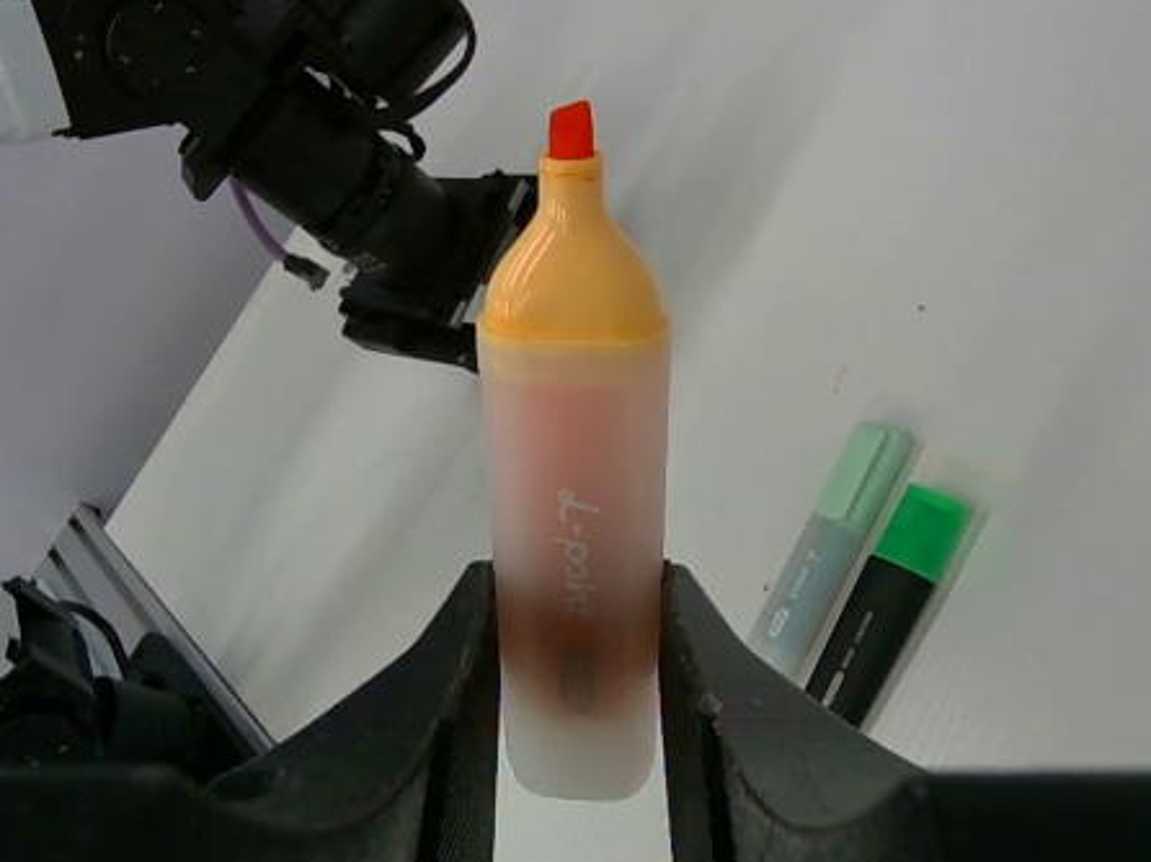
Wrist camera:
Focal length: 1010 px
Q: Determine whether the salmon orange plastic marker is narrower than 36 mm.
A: Yep.
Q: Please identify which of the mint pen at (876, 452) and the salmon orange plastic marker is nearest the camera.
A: salmon orange plastic marker
